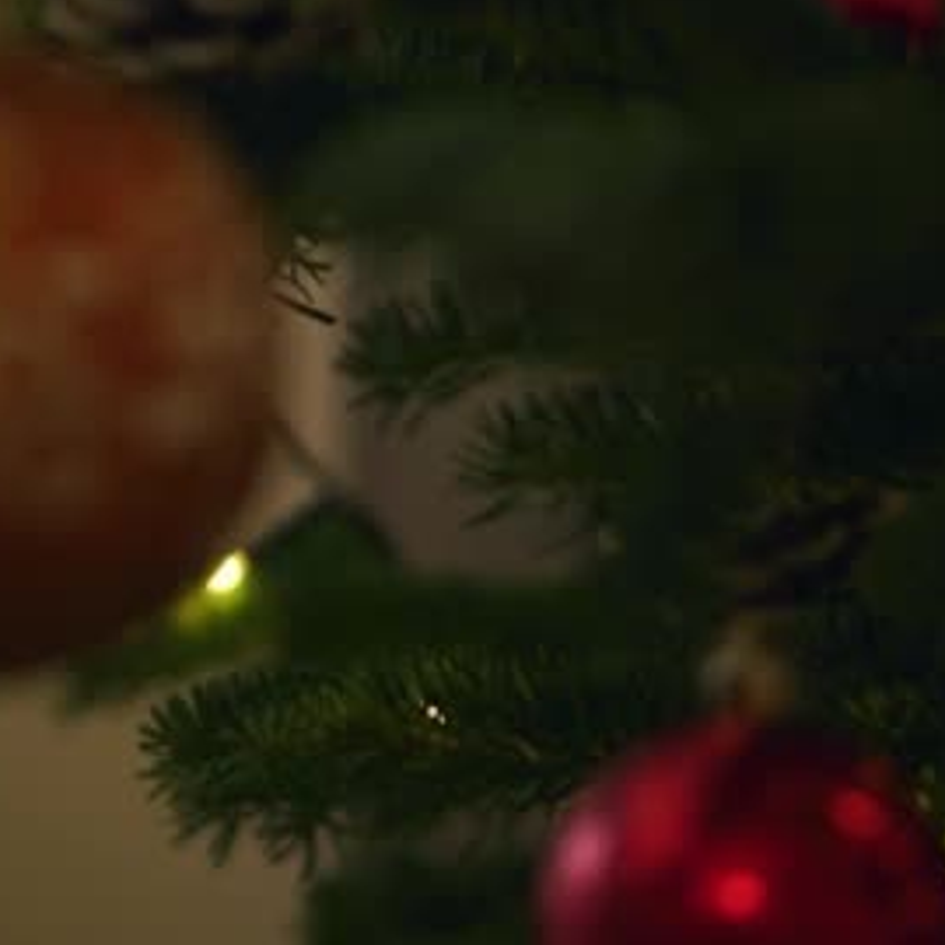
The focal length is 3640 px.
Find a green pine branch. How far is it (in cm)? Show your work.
Pixel: (390, 747)
Edge pixels: (152, 775), (684, 705)
Apparent size = √((684 − 152)² + (775 − 705)²) = 537 px
True size ≈ 9.7 cm
Depth = focal length × true size ÷ apparent size = 3640 × 9.7 ÷ 537 = 65.8 cm
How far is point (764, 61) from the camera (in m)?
0.484
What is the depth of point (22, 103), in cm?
47.1
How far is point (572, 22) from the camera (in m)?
0.606
